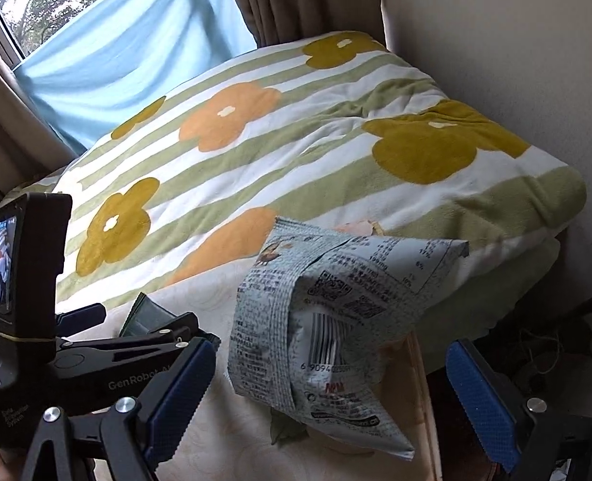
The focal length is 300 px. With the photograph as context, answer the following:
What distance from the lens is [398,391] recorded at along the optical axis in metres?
0.127

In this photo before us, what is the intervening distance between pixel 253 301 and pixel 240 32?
1.319m

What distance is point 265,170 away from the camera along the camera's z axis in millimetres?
569

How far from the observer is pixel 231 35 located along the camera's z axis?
1.061 meters

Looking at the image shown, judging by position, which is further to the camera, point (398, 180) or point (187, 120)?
point (187, 120)

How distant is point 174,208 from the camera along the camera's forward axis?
1.952ft

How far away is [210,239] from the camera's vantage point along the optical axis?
459 millimetres

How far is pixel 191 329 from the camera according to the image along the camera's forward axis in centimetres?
17.9

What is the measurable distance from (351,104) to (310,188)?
29.5cm

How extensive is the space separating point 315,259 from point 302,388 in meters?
0.054

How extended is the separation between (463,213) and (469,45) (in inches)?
21.32

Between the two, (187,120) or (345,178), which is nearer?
(345,178)

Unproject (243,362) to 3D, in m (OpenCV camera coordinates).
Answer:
(-0.026, 0.057, 0.131)

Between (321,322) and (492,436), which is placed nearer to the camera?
(492,436)

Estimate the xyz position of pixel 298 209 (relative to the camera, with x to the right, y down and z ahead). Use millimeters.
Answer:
(4, -44, 415)

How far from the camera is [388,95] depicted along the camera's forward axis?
0.567m

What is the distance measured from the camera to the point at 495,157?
1.075ft

